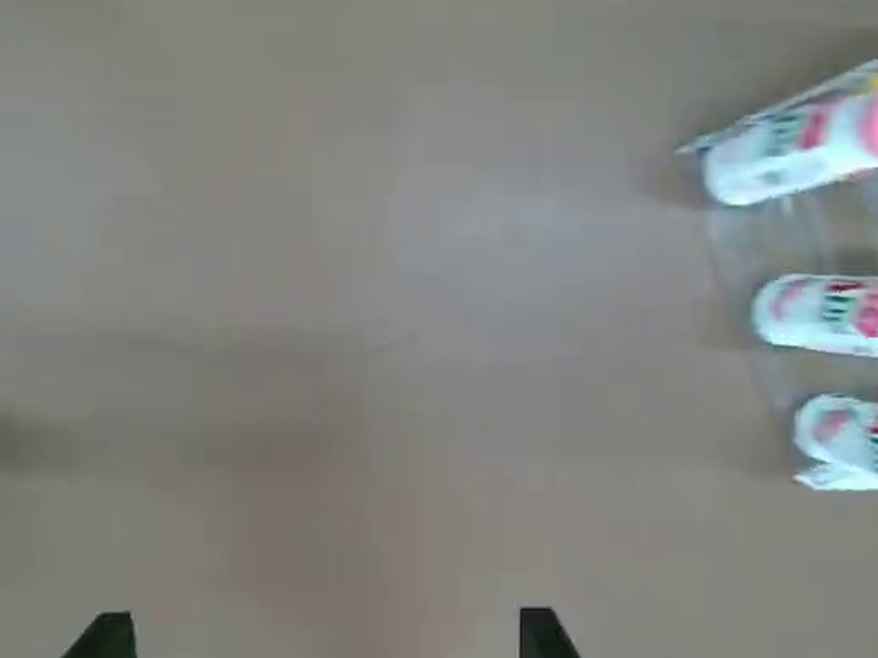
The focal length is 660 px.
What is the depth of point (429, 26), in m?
0.58
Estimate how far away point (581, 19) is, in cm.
57.9
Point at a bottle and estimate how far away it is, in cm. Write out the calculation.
Location: (811, 145)
Endpoints: (798, 107), (818, 186)
Size in the image = √((818 - 798)² + (186 - 107)²) = 81 px
Real size ≈ 5.8 cm
Depth = focal length × real size / size in the image = 660 × 5.8 / 81 = 47.3 cm
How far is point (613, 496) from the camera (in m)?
0.65
